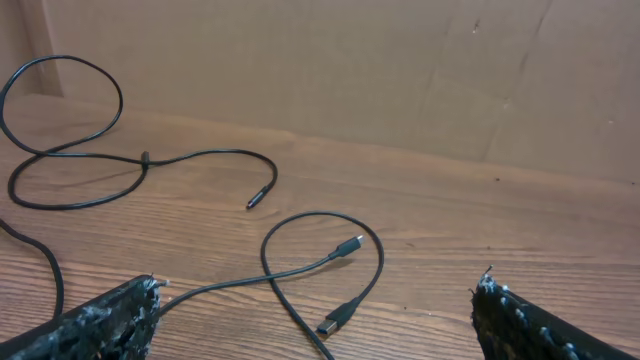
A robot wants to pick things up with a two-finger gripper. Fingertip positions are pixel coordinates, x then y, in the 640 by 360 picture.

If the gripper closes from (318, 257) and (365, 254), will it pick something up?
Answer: No

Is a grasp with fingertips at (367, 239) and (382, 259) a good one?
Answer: No

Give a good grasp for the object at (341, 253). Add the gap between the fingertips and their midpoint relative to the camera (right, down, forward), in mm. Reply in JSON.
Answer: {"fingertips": [[332, 246], [350, 266]], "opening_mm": 33, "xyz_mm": [22, 80, 344]}

